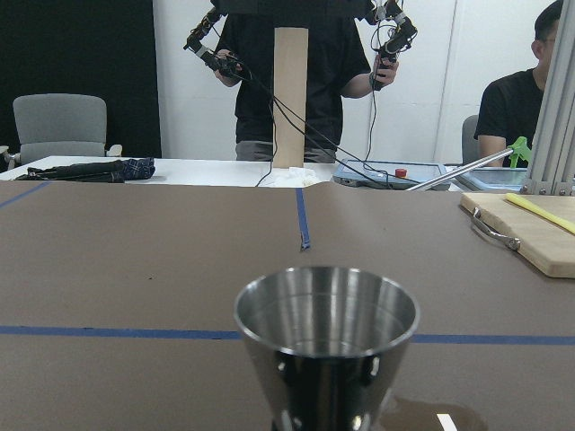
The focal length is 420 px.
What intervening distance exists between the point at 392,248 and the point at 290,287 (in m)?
0.34

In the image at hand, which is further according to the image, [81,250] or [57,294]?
[81,250]

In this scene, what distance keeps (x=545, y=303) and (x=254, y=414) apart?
0.888ft

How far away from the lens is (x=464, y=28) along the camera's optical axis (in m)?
2.35

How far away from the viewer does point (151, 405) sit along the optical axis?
9.37 inches

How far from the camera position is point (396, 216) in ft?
1.84

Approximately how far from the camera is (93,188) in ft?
2.13

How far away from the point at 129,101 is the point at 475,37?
6.477ft

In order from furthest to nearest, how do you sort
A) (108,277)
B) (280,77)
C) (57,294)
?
(280,77) → (108,277) → (57,294)

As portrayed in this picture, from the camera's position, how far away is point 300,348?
0.14 meters

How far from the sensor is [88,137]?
223.8 cm

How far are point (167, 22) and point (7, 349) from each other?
2355mm

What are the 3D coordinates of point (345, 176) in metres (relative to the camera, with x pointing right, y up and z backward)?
(0.150, 0.109, -1.094)

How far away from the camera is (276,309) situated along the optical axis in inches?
5.42

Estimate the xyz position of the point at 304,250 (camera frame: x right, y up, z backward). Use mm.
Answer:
(17, -35, -448)

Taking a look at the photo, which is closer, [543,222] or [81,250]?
[81,250]

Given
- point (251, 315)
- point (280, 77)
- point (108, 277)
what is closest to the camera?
point (251, 315)

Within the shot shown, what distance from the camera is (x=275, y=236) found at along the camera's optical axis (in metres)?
0.48

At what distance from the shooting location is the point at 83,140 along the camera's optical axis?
2232 mm

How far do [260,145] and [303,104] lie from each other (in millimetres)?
325

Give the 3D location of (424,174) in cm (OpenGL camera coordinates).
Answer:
(36.0, 11.4, -110.4)

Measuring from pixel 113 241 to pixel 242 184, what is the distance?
64.6 centimetres

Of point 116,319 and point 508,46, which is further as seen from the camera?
point 508,46
